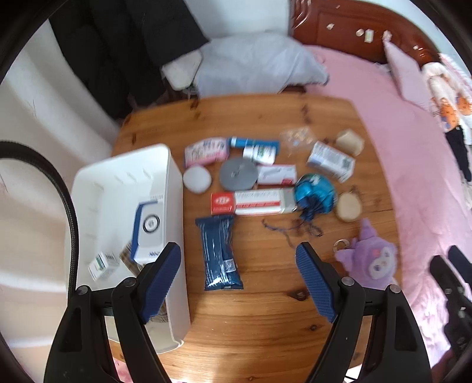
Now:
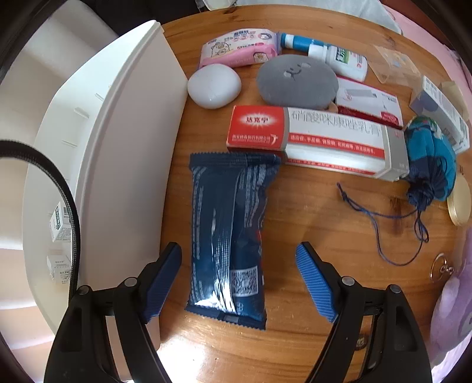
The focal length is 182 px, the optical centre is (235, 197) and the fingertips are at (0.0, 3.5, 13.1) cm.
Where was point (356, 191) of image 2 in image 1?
[273, 221]
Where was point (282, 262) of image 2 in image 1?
[244, 258]
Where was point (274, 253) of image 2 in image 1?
[239, 255]
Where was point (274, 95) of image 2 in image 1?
[227, 186]
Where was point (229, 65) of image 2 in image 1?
[203, 165]
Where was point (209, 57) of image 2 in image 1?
[191, 160]
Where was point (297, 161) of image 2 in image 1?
[241, 215]
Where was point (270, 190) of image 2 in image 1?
[232, 229]
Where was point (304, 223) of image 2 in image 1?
[250, 240]
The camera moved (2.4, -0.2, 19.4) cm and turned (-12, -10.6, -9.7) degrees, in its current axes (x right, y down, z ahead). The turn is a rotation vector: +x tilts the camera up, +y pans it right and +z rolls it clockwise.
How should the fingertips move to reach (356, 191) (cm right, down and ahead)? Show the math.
Match in image 1: (273, 221)
Lens distortion: too large to triangulate
Depth by eye ≈ 13.6 cm
Right of the camera ≈ 10.8 cm
Down from the camera ≈ -0.5 cm
From the fingertips = (right, down, depth) − fingertips = (10.8, -0.5, 13.6) − (0.0, 3.5, 13.1) = (10.8, -4.0, 0.5) cm
If I closed now, would that point be between the fingertips? no
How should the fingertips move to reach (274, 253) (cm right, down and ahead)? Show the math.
Match in image 1: (239, 255)
Lens distortion: too large to triangulate
Depth by eye ≈ 14.7 cm
Right of the camera ≈ 3.3 cm
Down from the camera ≈ 4.8 cm
From the fingertips = (right, down, depth) − fingertips = (3.3, 4.8, 14.7) − (0.0, 3.5, 13.1) = (3.3, 1.3, 1.6) cm
If I closed now, would that point be between the fingertips? maybe
